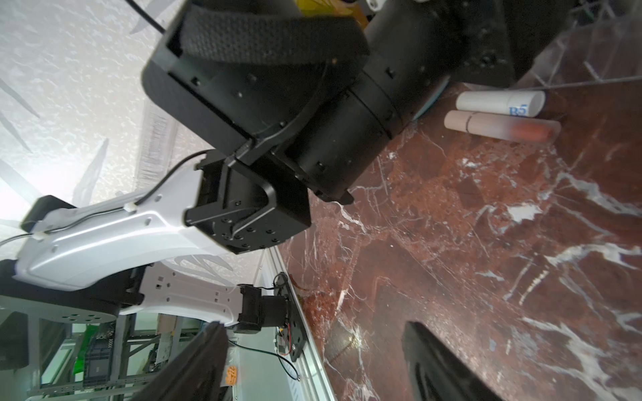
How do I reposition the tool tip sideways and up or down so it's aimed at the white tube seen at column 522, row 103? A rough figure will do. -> I'd say 172 millimetres to the right and 72 millimetres up.
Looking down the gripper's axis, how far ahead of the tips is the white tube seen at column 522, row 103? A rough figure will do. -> 140 millimetres along the approach axis.
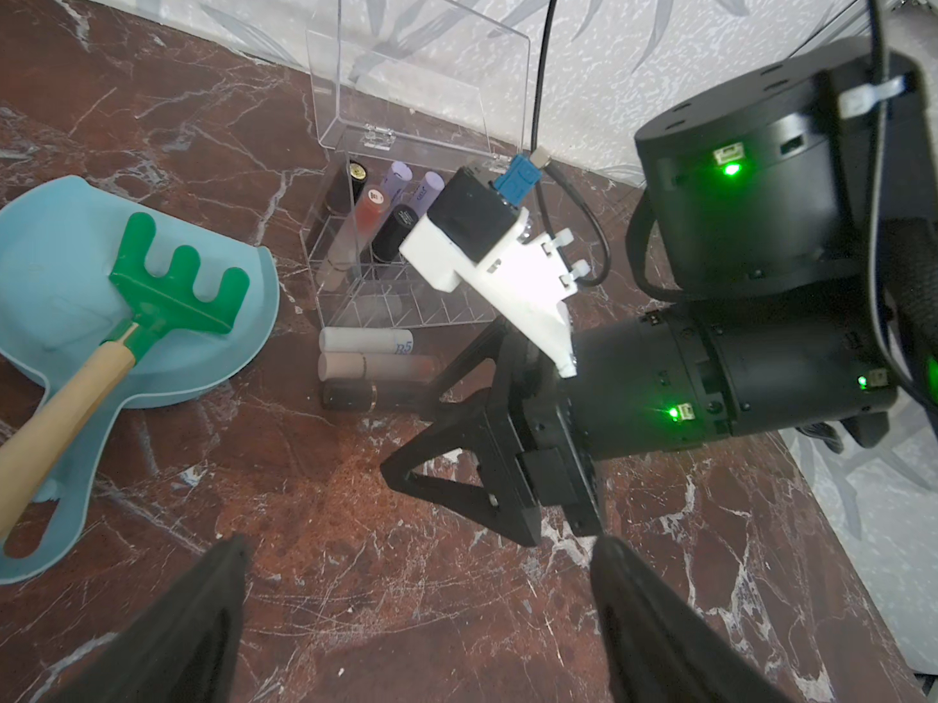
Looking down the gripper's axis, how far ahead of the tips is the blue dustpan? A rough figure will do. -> 146 millimetres along the approach axis.
